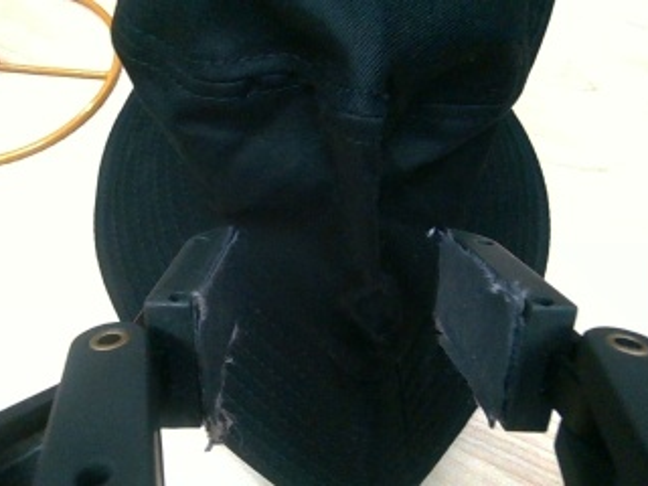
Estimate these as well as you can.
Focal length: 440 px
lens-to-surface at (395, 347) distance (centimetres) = 19
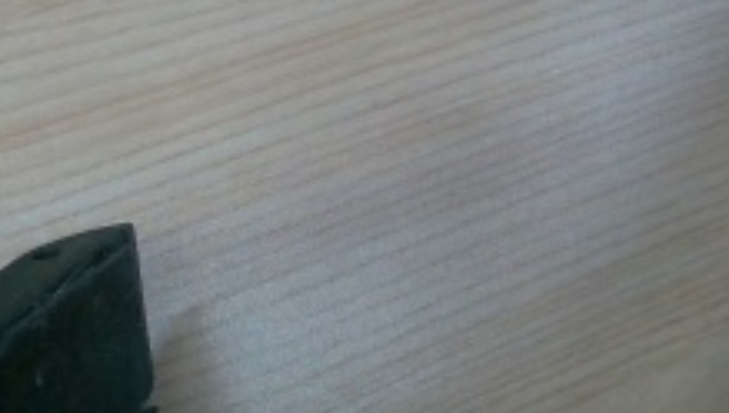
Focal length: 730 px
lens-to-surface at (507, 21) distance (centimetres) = 12
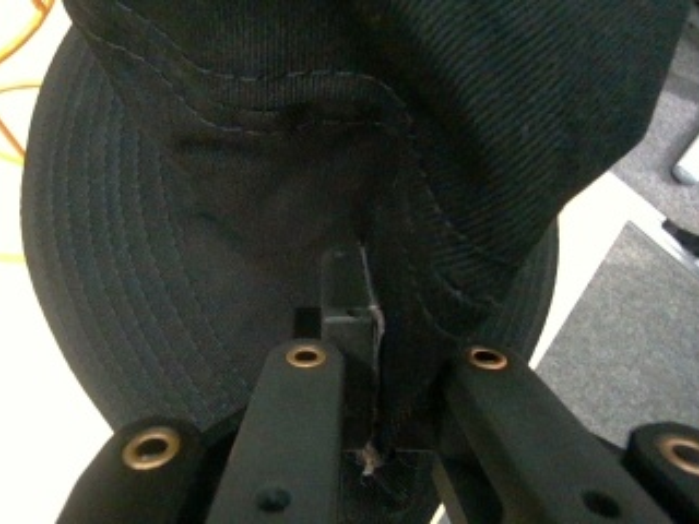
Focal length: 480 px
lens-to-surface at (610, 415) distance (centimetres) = 110
